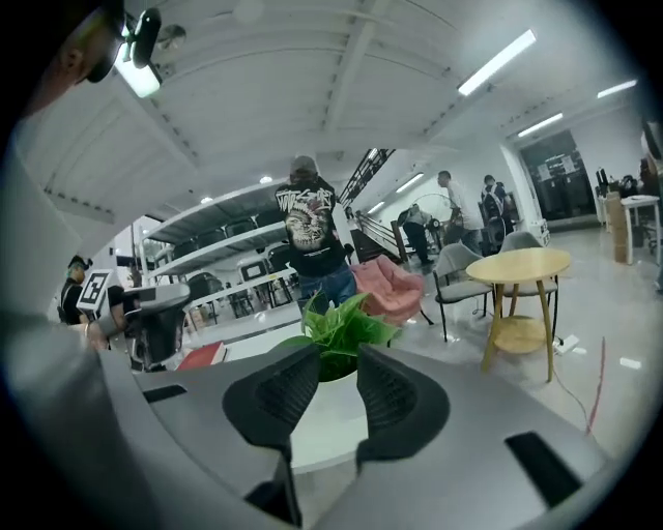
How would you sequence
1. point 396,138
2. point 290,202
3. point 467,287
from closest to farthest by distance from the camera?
point 290,202, point 467,287, point 396,138

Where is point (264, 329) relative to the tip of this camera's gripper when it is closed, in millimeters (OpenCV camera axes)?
(-649, 542, 1256)

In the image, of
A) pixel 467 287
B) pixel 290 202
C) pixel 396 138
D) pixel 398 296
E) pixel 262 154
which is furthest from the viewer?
pixel 396 138

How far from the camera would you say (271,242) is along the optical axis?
194.2 centimetres

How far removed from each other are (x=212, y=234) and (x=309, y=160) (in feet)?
4.060

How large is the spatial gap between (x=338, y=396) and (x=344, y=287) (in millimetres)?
871

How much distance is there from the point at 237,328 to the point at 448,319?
95.79 inches

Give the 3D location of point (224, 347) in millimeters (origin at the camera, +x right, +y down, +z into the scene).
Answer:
(-487, 357, 570)

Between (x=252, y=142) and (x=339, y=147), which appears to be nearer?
(x=252, y=142)

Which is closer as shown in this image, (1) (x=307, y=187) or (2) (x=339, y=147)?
(1) (x=307, y=187)

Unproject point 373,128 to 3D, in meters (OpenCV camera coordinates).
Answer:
(0.701, -2.454, 2.211)

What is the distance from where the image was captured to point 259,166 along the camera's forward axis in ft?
6.943

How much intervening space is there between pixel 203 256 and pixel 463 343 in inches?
106.64

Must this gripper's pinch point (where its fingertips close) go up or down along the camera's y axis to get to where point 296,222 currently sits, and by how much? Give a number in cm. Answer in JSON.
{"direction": "up", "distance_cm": 33.2}

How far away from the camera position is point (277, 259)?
5.085 ft

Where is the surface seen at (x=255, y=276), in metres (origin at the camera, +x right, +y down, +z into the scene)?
(-0.794, 0.100, 1.490)

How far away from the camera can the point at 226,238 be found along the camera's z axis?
4.668ft

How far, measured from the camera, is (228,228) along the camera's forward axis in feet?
4.647

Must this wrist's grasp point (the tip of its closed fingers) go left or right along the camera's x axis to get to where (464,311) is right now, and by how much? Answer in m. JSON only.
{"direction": "right", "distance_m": 1.665}

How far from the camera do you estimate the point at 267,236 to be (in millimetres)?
1587

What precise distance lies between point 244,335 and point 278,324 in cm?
35.1

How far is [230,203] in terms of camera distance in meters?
1.421

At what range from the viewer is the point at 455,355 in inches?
42.28

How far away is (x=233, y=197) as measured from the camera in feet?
4.397

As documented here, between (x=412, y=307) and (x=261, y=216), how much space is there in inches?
70.72

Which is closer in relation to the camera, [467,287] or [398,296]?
[467,287]

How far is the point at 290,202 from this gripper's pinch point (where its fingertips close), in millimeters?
968
